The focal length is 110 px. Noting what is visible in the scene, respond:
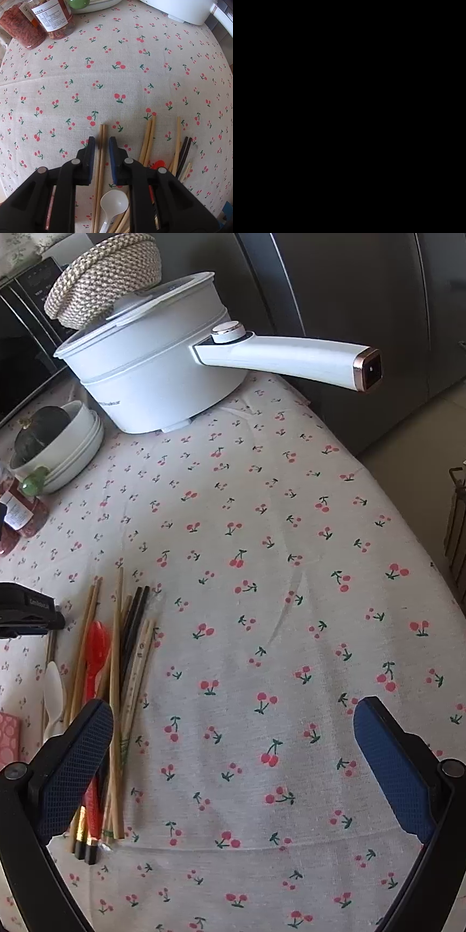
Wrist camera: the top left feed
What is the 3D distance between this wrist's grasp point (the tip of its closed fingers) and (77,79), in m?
0.09

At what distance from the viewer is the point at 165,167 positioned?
0.12m

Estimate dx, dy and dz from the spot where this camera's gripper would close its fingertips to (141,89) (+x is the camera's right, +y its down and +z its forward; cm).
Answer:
(4.9, -6.4, 0.1)

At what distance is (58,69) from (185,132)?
197 millimetres

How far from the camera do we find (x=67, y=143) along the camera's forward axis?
0.406ft

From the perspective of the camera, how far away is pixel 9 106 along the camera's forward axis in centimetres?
12.5

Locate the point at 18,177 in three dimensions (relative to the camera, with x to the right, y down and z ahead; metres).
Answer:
(-0.170, 0.115, 0.114)

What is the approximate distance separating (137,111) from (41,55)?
0.18 metres

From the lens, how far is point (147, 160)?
0.12m

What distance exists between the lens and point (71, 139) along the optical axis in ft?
0.41

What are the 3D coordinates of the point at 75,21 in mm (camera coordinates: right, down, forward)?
(-72, -185, 141)

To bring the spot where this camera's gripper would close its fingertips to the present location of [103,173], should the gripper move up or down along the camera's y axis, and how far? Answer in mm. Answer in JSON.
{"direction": "down", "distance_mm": 39}

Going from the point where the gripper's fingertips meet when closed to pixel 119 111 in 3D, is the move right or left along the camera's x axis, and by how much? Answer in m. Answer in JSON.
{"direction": "right", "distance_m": 0.021}

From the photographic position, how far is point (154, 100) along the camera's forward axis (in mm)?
131

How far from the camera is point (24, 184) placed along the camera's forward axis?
0.04 meters

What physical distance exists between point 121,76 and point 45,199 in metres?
0.14

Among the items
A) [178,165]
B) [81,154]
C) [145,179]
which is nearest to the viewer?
[145,179]

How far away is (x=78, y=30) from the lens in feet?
0.46

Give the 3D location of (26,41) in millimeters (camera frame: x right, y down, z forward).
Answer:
(-155, -134, 111)

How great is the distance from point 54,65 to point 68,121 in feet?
0.29

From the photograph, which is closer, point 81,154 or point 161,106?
point 81,154

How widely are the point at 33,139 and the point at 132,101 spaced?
14.6 centimetres

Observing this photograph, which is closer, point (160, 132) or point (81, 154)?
point (81, 154)

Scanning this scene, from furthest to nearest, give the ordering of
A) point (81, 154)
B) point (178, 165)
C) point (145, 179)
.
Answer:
point (178, 165) > point (81, 154) > point (145, 179)

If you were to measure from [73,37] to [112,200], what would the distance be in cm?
25.2

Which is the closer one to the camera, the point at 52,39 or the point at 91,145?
the point at 91,145

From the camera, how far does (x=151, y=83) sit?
132 mm
